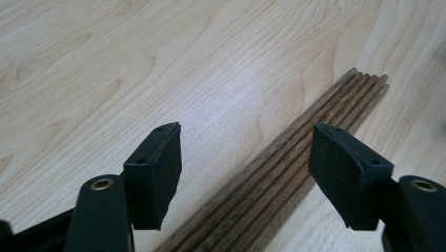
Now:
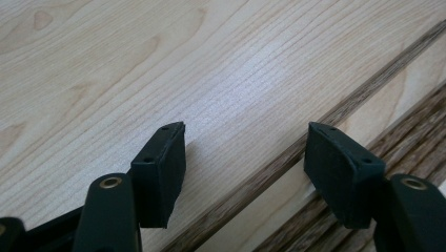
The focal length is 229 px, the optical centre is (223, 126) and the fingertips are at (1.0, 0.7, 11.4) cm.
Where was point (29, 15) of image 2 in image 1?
[12, 69]
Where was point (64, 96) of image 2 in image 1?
[44, 131]
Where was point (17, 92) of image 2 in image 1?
[4, 132]
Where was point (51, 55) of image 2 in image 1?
[31, 100]
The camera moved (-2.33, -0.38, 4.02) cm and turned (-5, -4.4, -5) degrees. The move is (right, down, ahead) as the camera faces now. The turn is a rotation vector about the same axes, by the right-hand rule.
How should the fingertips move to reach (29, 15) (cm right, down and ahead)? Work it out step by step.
Match in image 1: (12, 69)
Lens distortion: small
Corrected for the turn = (12, 69) rotated by (5, 4.4, 5) degrees = (43, 35)
Parallax in y = 35 - 15 = 20 px
Pixels from centre = 35 - 126 = -91 px
Depth = (focal length * move down - pixels from centre * move ahead) / parallax = (229 * (-0.38) - (-91) * 4.02) / 20 = (-87.02 - (-365.82)) / 20 = 278.8 / 20 = 13.9 cm
Right of the camera = (x - centre x) * depth / focal length = (29 - 223) * 13.9 / 229 = -11.8 cm
Down from the camera = (y - centre y) * depth / focal length = (15 - 126) * 13.9 / 229 = -6.7 cm
From the fingertips = (right, down, depth) - fingertips = (-11.8, -6.7, 13.9) - (1.0, 0.7, 11.4) = (-12.8, -7.4, 2.5) cm
Between the fingers? no
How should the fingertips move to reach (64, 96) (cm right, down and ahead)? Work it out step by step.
Match in image 1: (44, 131)
Lens distortion: small
Corrected for the turn = (44, 131) rotated by (5, 4.4, 5) degrees = (71, 97)
Parallax in x = 71 - 64 = 7 px, too small to triangulate
Estimated depth: about 12.0 cm
Right of the camera = (x - centre x) * depth / focal length = (64 - 223) * 12.0 / 229 = -8.3 cm
Down from the camera = (y - centre y) * depth / focal length = (96 - 126) * 12.0 / 229 = -1.6 cm
From the fingertips = (right, down, depth) - fingertips = (-8.3, -1.6, 12.0) - (1.0, 0.7, 11.4) = (-9.3, -2.3, 0.6) cm
Between the fingers? no
